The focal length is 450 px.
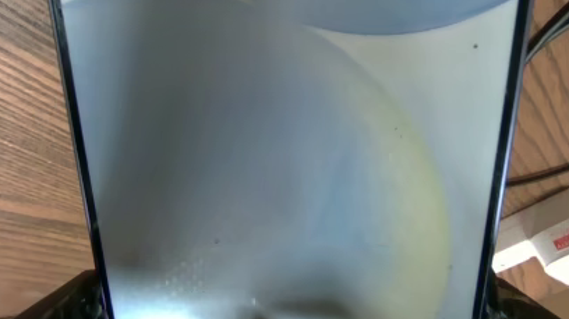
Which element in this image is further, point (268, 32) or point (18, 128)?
point (18, 128)

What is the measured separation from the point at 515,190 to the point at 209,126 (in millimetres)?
315

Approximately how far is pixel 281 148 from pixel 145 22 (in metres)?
0.030

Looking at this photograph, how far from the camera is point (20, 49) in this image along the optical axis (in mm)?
153

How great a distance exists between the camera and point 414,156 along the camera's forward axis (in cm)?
7.6

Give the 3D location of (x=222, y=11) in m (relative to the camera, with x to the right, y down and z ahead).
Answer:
(-0.010, -0.023, 0.070)

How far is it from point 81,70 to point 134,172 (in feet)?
0.063

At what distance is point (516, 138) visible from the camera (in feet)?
0.887

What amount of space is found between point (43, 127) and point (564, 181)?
348 mm

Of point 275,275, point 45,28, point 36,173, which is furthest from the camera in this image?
point 36,173

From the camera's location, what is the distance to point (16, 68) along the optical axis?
0.521 feet

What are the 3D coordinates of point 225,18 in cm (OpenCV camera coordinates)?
(-0.9, -2.2, 7.0)

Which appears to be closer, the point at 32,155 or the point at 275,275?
the point at 275,275

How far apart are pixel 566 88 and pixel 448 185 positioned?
0.209m

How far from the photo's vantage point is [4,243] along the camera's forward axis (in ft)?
0.800

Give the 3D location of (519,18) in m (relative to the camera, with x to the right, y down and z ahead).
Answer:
(0.036, -0.021, 0.066)

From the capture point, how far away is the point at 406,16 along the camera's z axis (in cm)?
6.8

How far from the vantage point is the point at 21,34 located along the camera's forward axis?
0.486ft

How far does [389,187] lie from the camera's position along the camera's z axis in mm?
79

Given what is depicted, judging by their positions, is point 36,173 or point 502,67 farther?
point 36,173

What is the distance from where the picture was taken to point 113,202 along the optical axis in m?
0.084

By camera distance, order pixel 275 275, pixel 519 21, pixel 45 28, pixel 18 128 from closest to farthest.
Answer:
pixel 519 21 < pixel 275 275 < pixel 45 28 < pixel 18 128

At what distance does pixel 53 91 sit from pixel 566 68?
9.38 inches
